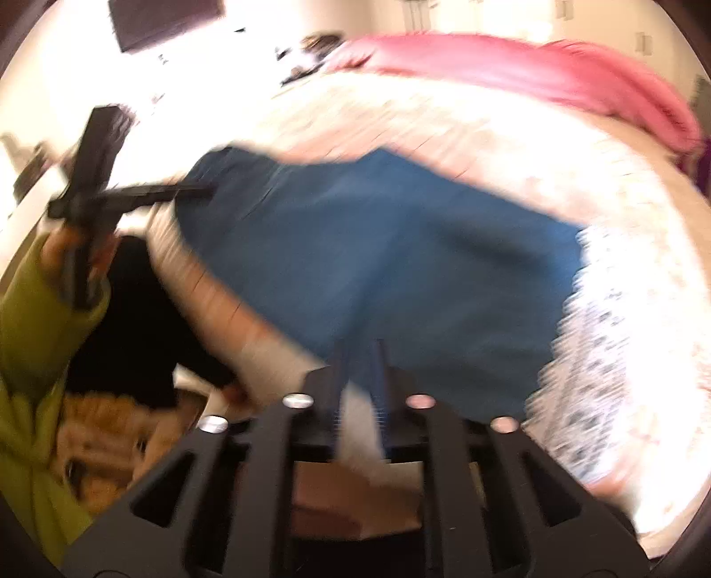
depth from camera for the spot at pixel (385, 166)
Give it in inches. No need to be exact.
Approximately 12 in.

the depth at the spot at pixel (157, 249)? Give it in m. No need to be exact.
Approximately 0.33 m.

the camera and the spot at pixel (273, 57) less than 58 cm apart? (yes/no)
No.

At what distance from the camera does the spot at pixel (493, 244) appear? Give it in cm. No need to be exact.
Approximately 20 cm.

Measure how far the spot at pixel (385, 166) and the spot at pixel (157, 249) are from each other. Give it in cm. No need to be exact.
Approximately 34 cm.

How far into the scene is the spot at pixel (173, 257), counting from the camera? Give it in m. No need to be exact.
Approximately 0.31 m.

